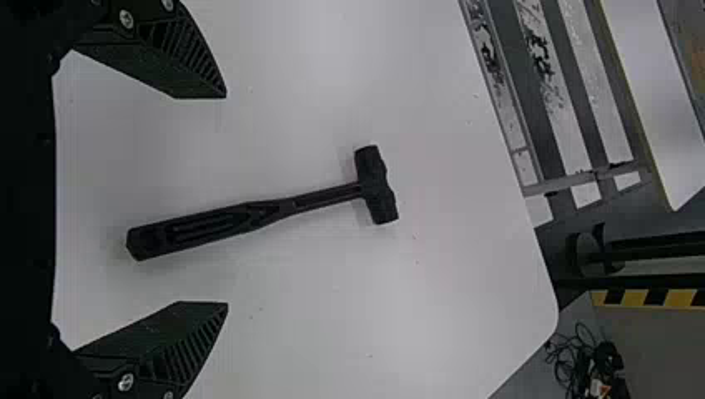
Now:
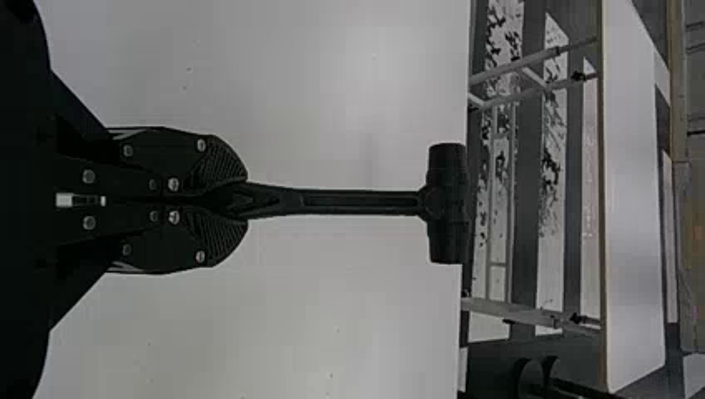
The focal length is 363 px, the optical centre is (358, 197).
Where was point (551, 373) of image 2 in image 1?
[603, 239]
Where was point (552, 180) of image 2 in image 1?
[543, 55]
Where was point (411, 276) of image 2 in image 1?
[453, 132]
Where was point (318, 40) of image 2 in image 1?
out of view
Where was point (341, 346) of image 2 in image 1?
[413, 210]
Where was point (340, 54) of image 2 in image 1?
out of view
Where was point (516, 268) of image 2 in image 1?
[537, 149]
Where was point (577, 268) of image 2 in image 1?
[595, 132]
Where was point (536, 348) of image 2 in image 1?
[582, 218]
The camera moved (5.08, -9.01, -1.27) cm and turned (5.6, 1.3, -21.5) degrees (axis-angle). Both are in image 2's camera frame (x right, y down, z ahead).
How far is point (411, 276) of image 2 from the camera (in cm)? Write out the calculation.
In image 1: (453, 132)
Lens distortion: small
Corrected for the turn = (453, 132) rotated by (-5.6, -1.3, 21.5) degrees = (454, 205)
Disparity in y = 205 - 276 = -71 px
Pixels from centre = 205 - 197 = 8 px
Depth = (focal length * move down - pixels from centre * move ahead) / disparity = (363 * (-9.01) - 8 * (-1.27)) / (-71) = (-3270.63 - (-10.16)) / (-71) = -3260.47 / (-71) = 45.9 cm
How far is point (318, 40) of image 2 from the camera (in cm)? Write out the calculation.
In image 1: out of view, so can't triangulate
Depth: about 38.5 cm
